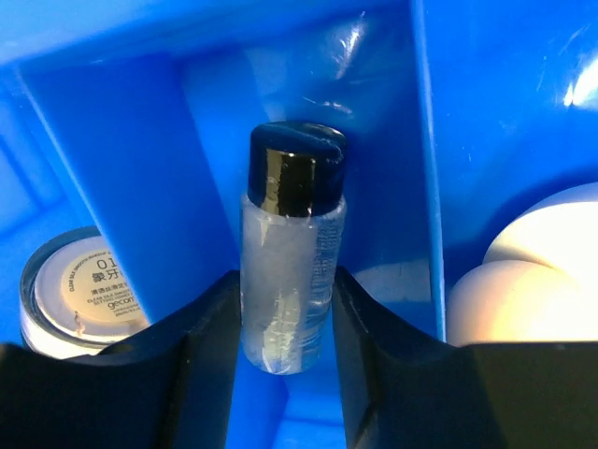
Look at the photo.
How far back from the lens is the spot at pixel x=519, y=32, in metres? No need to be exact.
0.10 metres
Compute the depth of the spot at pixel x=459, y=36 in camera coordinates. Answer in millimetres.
104 millimetres
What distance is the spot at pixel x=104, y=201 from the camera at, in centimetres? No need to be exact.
11 centimetres
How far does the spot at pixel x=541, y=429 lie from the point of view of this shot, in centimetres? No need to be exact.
3 centimetres
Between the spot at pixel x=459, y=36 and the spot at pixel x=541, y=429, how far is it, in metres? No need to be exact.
0.11 metres
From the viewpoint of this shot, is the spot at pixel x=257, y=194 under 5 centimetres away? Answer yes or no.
No
